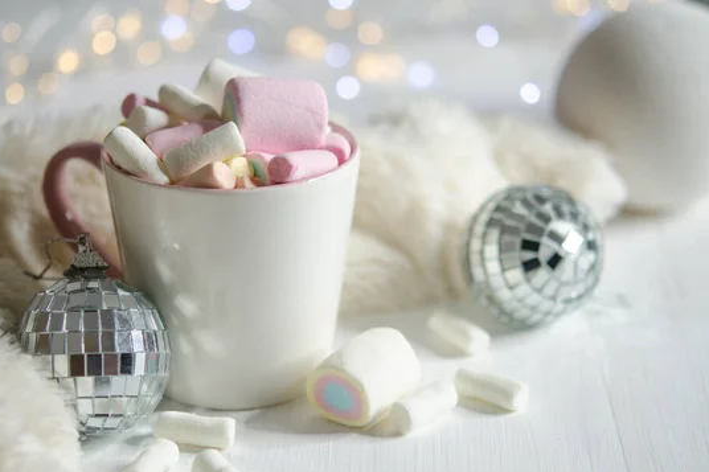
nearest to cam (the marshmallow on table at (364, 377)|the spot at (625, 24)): the marshmallow on table at (364, 377)
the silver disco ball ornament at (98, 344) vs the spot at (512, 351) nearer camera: the silver disco ball ornament at (98, 344)
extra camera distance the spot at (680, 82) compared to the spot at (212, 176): 18.4 cm
